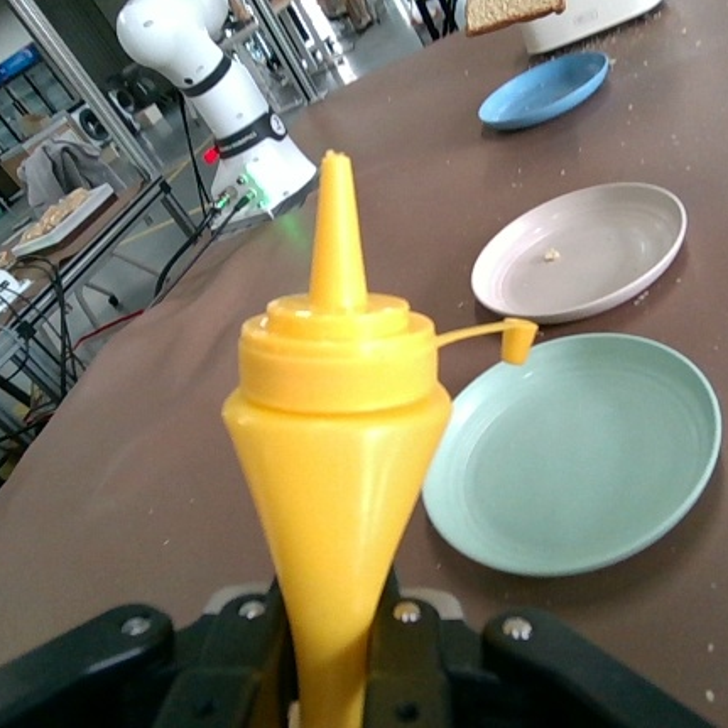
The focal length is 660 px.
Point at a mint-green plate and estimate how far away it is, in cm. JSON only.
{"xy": [576, 453], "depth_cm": 44.0}
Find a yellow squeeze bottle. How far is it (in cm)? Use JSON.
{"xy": [336, 416], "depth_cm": 11.2}
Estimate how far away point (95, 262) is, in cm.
182.8
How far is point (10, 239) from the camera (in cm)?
205.9
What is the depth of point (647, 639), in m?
0.331
